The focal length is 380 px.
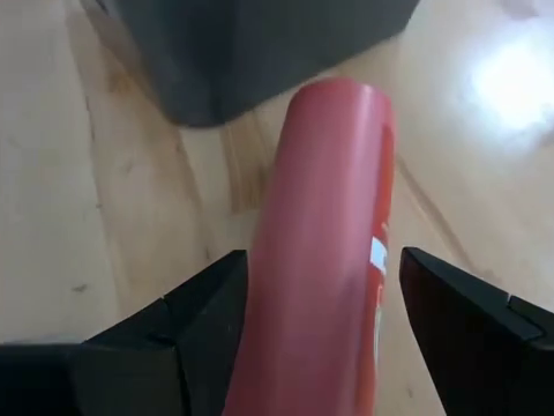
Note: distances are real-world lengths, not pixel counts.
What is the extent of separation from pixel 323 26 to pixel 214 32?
2.56 inches

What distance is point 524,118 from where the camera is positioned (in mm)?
211

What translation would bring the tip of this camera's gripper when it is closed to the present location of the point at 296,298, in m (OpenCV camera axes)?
(-0.011, 0.007, 0.001)

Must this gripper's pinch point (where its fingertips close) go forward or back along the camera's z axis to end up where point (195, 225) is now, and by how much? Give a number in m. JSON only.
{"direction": "forward", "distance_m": 0.065}

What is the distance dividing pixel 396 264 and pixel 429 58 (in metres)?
0.145

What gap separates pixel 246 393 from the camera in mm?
101

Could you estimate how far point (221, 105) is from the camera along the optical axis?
18.8cm

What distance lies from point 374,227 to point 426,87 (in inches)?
5.42

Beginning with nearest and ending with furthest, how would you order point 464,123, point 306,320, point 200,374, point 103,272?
point 200,374, point 306,320, point 103,272, point 464,123

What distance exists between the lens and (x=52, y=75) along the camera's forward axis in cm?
21.7

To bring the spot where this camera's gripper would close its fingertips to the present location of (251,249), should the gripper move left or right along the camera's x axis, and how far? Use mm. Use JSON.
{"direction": "left", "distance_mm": 26}

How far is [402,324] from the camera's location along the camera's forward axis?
15.7cm

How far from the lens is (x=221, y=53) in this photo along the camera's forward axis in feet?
0.532

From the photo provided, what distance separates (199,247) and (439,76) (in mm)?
176

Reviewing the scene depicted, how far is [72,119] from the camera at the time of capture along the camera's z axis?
0.202 meters

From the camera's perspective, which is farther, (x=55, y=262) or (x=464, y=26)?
(x=464, y=26)

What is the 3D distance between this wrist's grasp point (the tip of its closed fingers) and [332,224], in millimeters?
17

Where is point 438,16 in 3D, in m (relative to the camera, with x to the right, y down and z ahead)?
(0.112, -0.133, 0.254)

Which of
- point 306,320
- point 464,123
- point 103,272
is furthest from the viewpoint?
point 464,123

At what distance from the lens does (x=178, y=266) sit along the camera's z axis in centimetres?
16.4

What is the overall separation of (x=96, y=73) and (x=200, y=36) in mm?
99

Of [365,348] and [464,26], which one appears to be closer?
[365,348]

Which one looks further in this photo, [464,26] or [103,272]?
[464,26]

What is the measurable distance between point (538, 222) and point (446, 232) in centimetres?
5.0

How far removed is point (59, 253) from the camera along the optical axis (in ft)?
0.546

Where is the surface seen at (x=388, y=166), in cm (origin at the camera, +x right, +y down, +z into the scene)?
(4.2, -1.5, 14.0)

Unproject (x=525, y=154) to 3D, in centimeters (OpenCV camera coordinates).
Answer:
(13.7, -3.0, 19.8)
